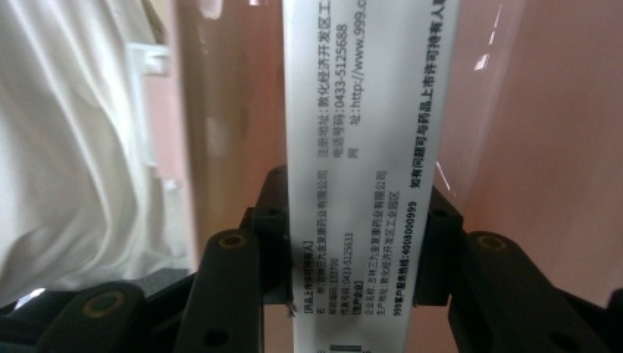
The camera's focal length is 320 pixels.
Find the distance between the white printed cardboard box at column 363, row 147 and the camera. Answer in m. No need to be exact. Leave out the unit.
0.07

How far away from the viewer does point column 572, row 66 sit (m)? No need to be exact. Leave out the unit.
0.19

